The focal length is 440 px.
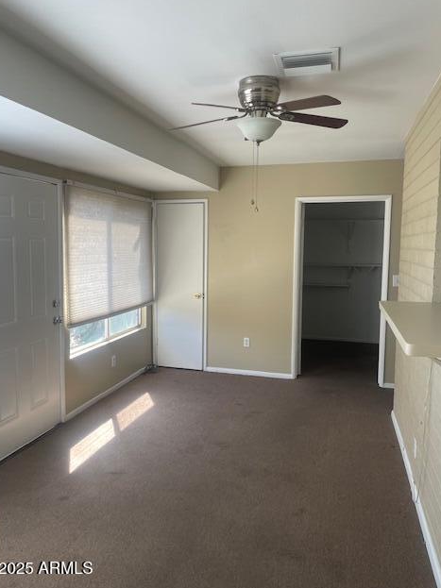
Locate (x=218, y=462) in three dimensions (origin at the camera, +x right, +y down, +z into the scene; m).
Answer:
(-0.01, 1.22, 3.17)

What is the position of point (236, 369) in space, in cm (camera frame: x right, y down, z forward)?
(19, 91, 530)

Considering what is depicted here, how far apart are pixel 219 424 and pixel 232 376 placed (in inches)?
54.8

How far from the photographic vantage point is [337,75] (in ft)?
7.71

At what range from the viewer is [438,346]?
1396 mm

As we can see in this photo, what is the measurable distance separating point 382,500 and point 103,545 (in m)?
1.67

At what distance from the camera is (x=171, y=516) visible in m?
2.55

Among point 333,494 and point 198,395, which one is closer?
point 333,494

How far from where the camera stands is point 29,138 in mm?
2624

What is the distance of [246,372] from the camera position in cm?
526

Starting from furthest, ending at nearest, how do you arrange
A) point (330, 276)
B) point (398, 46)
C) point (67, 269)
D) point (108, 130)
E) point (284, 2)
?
1. point (330, 276)
2. point (67, 269)
3. point (108, 130)
4. point (398, 46)
5. point (284, 2)

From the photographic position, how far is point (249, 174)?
5.02 metres

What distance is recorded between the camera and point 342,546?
91.1 inches

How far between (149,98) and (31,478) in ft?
8.49

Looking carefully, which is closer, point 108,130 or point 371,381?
point 108,130

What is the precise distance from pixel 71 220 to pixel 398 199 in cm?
327

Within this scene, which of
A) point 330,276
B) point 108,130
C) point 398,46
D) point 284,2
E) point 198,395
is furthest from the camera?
point 330,276

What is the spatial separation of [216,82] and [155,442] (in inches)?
103

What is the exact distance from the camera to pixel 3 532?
7.85 feet

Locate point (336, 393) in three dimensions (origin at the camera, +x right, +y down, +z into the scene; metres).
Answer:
(1.22, 1.04, 4.64)

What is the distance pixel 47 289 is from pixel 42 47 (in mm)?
1951

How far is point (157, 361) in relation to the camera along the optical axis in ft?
18.3

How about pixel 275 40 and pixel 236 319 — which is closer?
pixel 275 40
